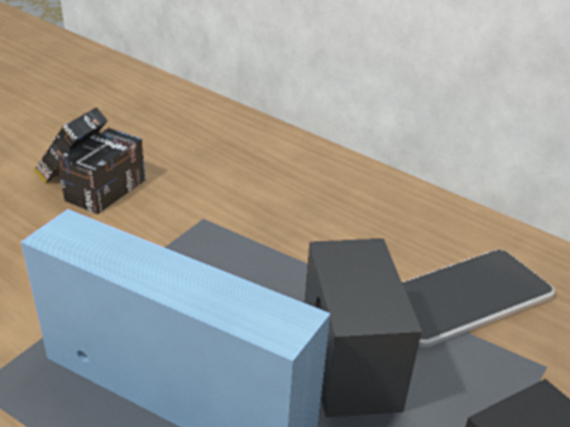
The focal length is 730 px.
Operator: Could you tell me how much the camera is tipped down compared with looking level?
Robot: 34°
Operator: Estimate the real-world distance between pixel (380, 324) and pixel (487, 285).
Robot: 19.3 centimetres
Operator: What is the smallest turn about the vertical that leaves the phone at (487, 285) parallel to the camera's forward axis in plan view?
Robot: 59°
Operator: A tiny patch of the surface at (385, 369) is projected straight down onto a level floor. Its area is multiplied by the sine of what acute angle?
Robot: 0°
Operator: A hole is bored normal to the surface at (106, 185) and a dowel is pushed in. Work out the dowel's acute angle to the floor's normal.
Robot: 90°
